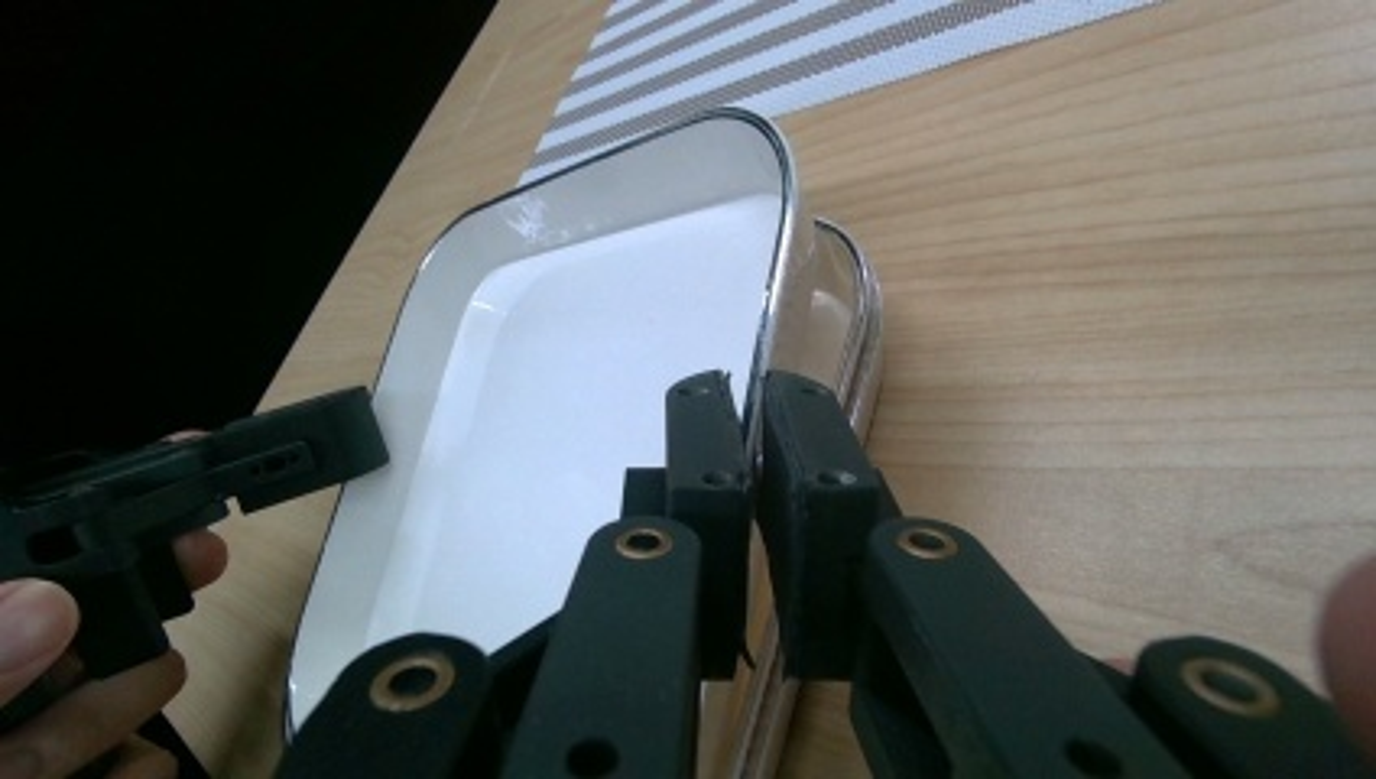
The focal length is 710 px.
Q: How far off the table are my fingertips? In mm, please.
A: About 44 millimetres
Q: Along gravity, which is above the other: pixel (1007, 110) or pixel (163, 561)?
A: Pixel (163, 561)
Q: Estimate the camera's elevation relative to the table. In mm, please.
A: About 125 millimetres
